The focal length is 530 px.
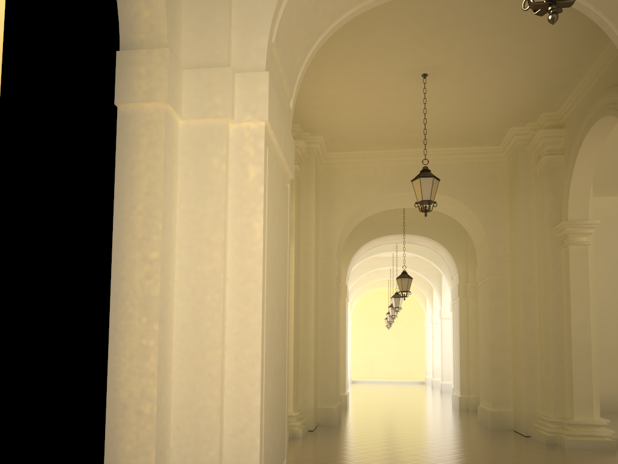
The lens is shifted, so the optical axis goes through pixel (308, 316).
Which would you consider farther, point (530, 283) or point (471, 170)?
point (471, 170)

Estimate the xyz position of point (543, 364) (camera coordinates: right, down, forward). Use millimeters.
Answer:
(4853, 984, 10939)

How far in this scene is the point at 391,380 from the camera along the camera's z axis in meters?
34.5

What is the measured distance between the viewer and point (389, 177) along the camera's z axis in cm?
1286

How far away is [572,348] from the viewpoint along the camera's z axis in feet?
32.9

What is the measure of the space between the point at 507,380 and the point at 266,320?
9233 millimetres

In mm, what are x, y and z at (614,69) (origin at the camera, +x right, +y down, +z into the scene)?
(4850, -3908, 8385)

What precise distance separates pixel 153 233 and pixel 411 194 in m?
9.97

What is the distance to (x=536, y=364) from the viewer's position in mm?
11152

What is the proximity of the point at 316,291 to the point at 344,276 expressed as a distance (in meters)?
5.15

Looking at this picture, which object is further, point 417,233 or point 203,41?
point 417,233

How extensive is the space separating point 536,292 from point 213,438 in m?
9.16

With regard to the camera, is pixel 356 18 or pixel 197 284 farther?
pixel 356 18

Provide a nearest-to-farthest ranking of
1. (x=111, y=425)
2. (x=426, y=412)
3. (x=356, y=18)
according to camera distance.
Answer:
(x=111, y=425)
(x=356, y=18)
(x=426, y=412)

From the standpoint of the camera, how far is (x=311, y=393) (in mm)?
11698

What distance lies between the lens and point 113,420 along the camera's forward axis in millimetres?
3963

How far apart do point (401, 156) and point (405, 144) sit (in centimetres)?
46

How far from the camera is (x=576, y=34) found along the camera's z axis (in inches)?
320

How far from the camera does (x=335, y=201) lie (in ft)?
42.6

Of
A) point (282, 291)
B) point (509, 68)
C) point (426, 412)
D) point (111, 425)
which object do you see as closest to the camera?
point (111, 425)

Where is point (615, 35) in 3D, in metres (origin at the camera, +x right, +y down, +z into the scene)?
(3.14, -2.88, 5.42)

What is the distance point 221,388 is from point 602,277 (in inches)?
618

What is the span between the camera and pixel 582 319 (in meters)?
10.1
